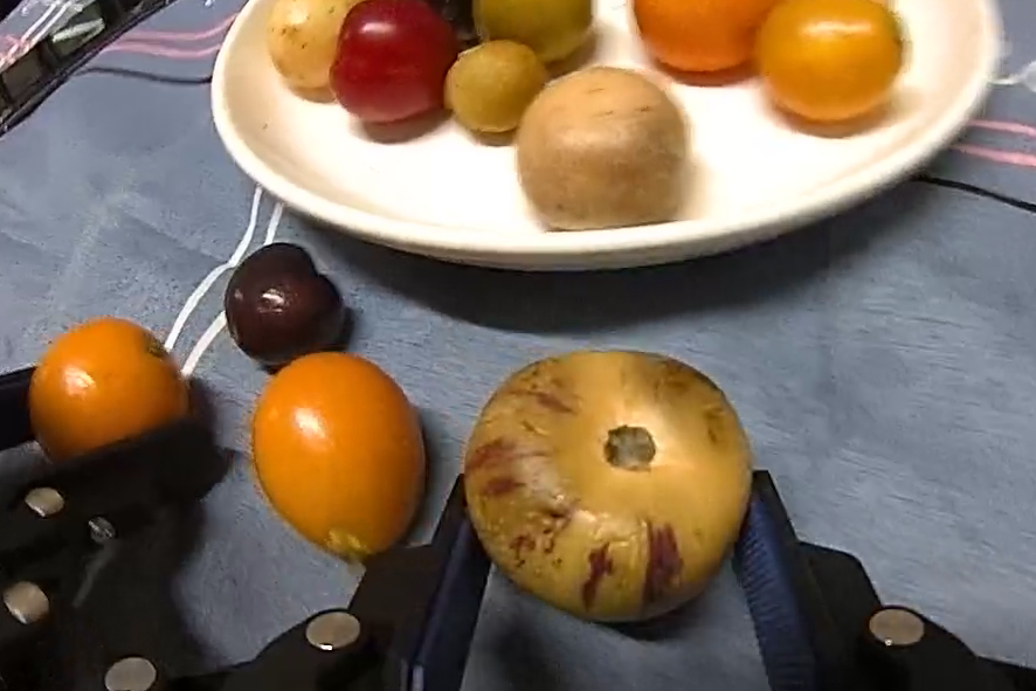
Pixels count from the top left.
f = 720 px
Query: Which of the wrinkled dark fruit at (287, 310) and the white plate is at the front, depth-wise?
Result: the wrinkled dark fruit
Query: Quick check: the pale yellow fruit at (605, 463) wider than 3 cm? Return a boolean.
Result: true
Query: the depth at the pale yellow fruit at (605, 463) (cm)?
Result: 10.0 cm
